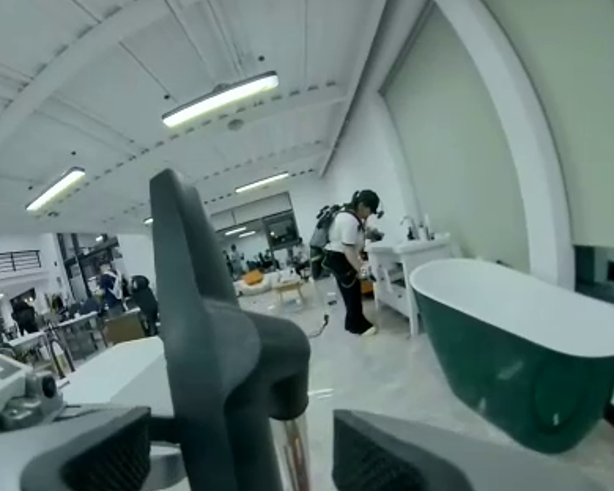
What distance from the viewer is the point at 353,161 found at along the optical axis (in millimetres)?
4088

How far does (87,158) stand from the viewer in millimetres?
2227

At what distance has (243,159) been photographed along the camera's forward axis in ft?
14.614

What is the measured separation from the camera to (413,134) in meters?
2.530

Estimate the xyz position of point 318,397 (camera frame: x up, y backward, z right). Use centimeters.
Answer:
(-98.2, -139.3, 12.4)

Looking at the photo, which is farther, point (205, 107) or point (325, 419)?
point (205, 107)

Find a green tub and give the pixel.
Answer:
(518,342)

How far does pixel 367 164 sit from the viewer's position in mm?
3578

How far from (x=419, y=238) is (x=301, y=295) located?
90.14 inches

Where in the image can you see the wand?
(293, 471)

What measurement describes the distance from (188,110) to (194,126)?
0.956m

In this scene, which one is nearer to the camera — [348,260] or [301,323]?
[348,260]

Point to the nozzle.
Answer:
(214, 420)

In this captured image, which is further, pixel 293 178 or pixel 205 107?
pixel 293 178

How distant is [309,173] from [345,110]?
6.003 feet

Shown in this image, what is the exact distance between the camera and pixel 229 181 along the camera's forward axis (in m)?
4.664

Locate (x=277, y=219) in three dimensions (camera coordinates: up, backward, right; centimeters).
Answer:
(54.2, -494.2, -58.2)

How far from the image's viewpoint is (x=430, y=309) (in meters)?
1.254

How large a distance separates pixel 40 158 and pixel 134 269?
3.189m

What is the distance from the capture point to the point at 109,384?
771 millimetres
